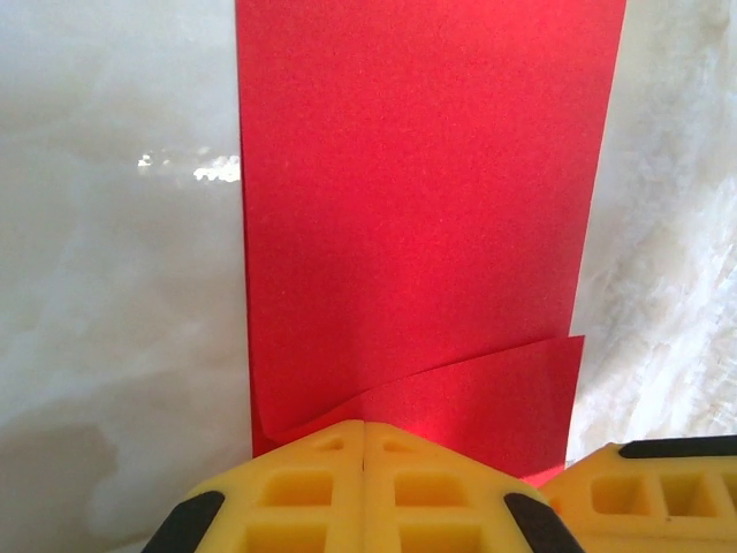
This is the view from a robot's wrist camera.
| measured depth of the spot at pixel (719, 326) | 22.9 cm |
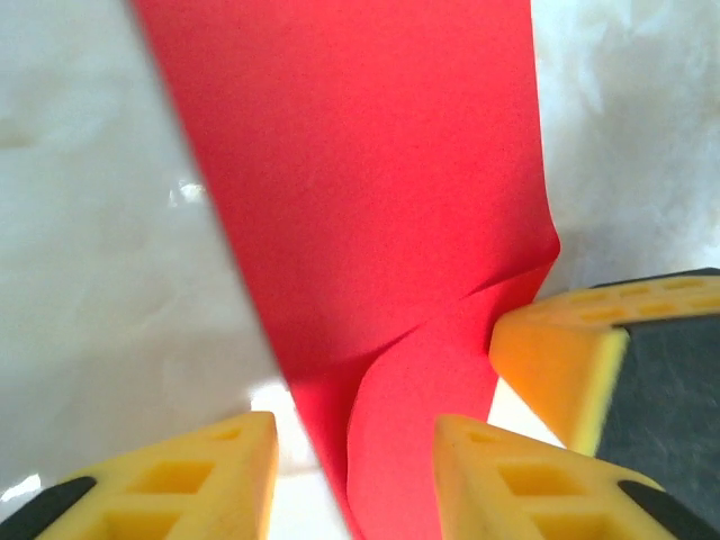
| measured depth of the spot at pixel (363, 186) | 10.3 cm |
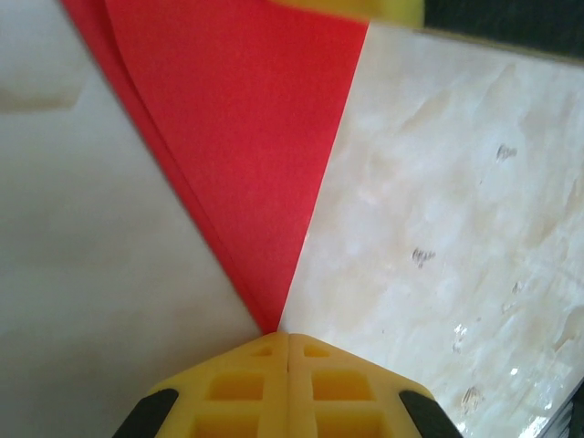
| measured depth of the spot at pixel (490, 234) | 14.1 cm |
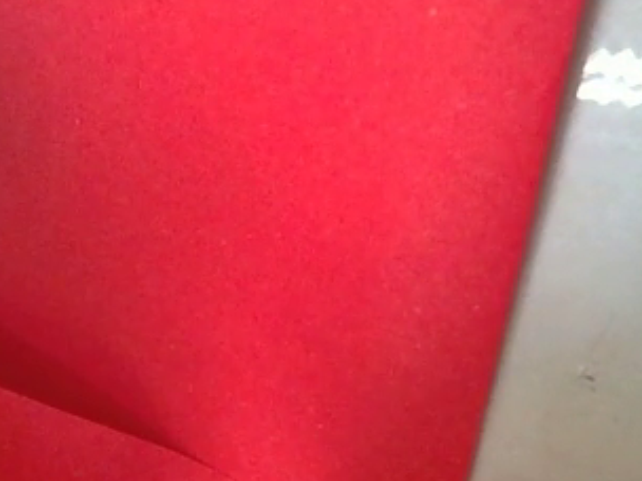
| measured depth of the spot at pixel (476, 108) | 6.8 cm |
